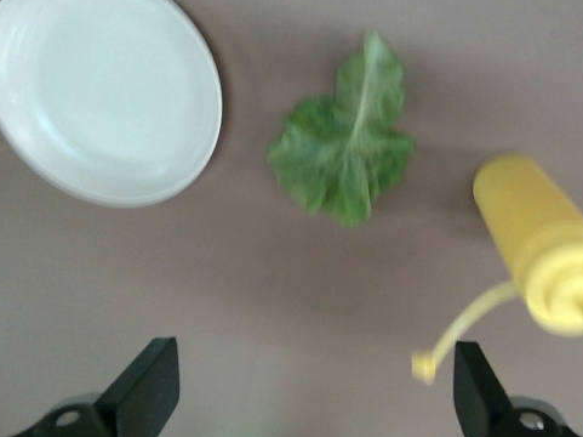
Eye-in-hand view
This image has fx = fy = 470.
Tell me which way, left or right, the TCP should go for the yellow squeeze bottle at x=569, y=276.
right
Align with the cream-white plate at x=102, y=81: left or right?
left
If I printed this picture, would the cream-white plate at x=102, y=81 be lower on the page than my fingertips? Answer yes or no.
no
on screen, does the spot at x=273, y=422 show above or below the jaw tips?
below
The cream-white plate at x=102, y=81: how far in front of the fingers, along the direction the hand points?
26 cm
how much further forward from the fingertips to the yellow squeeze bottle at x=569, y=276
11 cm
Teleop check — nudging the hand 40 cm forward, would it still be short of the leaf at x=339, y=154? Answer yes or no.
no
